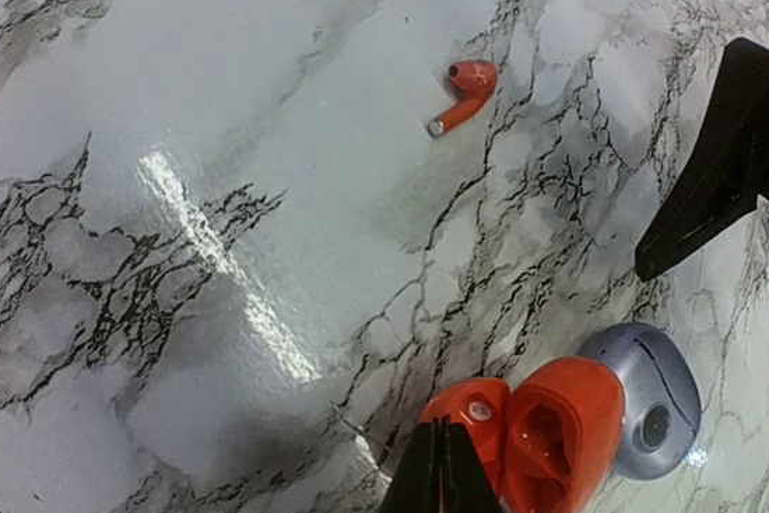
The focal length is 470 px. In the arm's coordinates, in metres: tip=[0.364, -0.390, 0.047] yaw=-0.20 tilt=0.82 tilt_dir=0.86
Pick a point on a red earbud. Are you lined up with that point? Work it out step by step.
Red earbud: at (476, 78)
Going straight down, the gripper lands at: (382, 414)
Error right in the picture ~ 0.027 m
Error up in the picture ~ 0.103 m
Picture right, in the arm's axes = (cos(yaw), sin(yaw)) = (cos(-0.20), sin(-0.20)) = (0.980, -0.199)
Picture up, in the arm's axes = (-sin(yaw), cos(yaw)) = (0.199, 0.980)
Move = error right * picture right + error up * picture up = 0.027 * (0.980, -0.199) + 0.103 * (0.199, 0.980) = (0.047, 0.096) m
Goal = tip + move = (0.364, -0.390) + (0.047, 0.096) = (0.411, -0.294) m
Length of the move = sqrt(0.047**2 + 0.096**2) = 0.107 m
Lined up (within 0.02 m)? 0.107 >= 0.02, so no
